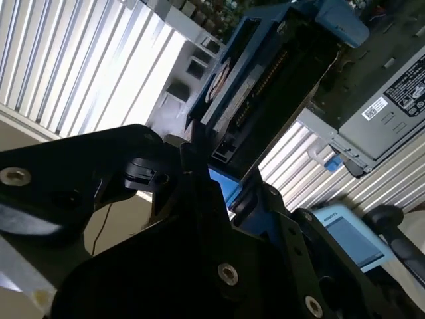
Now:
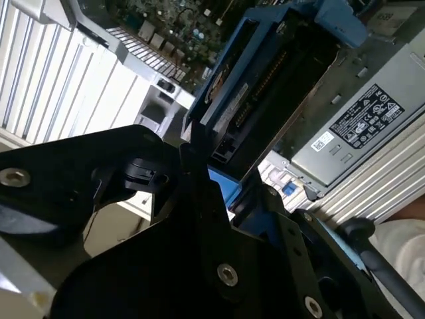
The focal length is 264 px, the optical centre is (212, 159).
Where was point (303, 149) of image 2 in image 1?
[352, 117]
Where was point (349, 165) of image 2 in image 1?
[401, 136]
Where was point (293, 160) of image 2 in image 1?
[341, 130]
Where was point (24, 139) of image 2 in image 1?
[37, 123]
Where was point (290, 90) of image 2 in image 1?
moved
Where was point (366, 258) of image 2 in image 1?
[398, 246]
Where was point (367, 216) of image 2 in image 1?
[395, 204]
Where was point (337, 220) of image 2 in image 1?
[365, 208]
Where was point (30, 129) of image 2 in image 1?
[45, 110]
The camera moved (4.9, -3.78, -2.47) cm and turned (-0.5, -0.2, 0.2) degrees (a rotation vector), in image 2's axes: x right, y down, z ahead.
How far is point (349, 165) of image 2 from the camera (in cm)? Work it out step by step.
Same point in image 1: (401, 136)
Lens distortion: small
Corrected for the turn = (401, 136) rotated by (0.5, 0.2, -0.2) degrees = (402, 133)
Parallax in x = 402 - 349 = 53 px
Pixels from centre = 402 - 212 = 190 px
Depth = (focal length · move right - pixels from centre · move ahead) / parallax = (264 · 4.9 - 190 · (-2.47)) / 53 = (1293.6 - (-469.3)) / 53 = 1762.9 / 53 = 33.3 cm
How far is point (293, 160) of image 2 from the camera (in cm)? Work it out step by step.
Same point in image 1: (341, 130)
Lens distortion: small
Corrected for the turn = (341, 130) rotated by (0.5, 0.2, -0.2) degrees = (342, 127)
Parallax in x = 342 - 293 = 49 px
Pixels from centre = 342 - 212 = 130 px
Depth = (focal length · move right - pixels from centre · move ahead) / parallax = (264 · 4.9 - 130 · (-2.47)) / 49 = (1293.6 - (-321.1)) / 49 = 1614.7 / 49 = 33.0 cm
